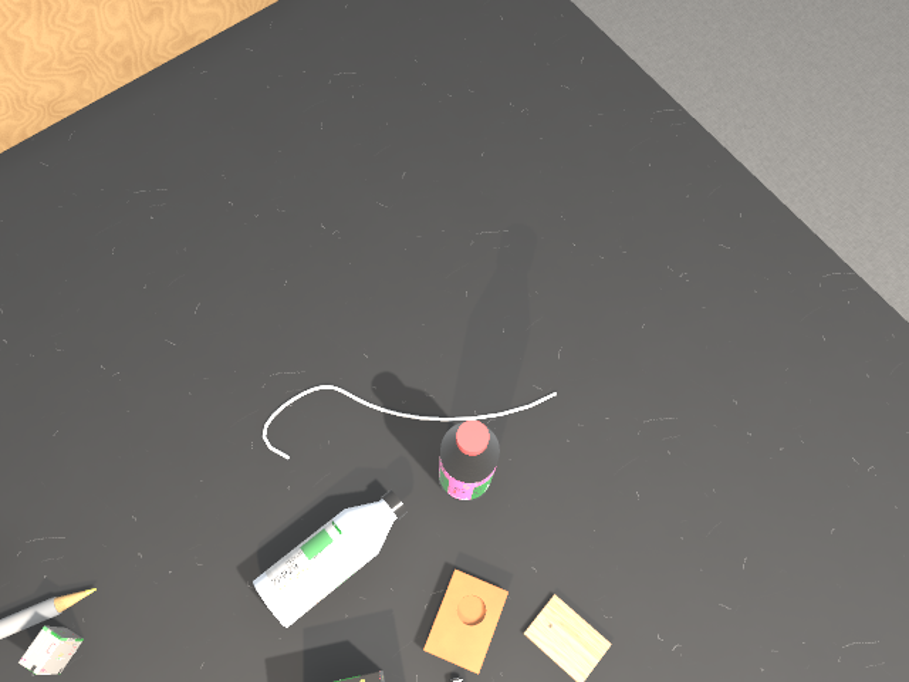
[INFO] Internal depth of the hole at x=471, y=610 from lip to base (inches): 0.3 inches
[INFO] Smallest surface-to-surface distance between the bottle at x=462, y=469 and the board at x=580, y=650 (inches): 5.0 inches
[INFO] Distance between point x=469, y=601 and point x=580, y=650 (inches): 4.9 inches
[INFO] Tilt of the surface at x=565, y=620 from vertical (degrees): 90°
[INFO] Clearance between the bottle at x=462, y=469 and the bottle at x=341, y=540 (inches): 1.9 inches
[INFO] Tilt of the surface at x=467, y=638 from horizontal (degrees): 0°
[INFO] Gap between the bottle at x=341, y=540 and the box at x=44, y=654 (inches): 7.2 inches
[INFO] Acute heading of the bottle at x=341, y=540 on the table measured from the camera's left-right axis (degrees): 39°
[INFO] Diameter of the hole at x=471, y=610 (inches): 1.2 inches
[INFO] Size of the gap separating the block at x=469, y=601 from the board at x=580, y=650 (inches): 1.2 inches
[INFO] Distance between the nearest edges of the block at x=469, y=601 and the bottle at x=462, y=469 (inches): 2.9 inches
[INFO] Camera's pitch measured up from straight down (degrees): 22°
